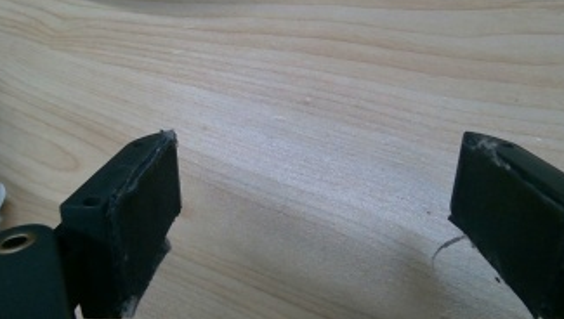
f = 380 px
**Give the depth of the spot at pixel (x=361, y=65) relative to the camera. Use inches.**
6in

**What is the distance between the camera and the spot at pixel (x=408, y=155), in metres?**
0.13m

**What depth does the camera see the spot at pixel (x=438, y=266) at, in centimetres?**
12cm

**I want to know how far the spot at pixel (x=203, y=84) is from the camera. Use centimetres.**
16cm

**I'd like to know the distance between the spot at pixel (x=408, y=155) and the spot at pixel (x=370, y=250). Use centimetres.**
4cm

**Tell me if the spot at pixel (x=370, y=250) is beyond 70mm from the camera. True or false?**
true

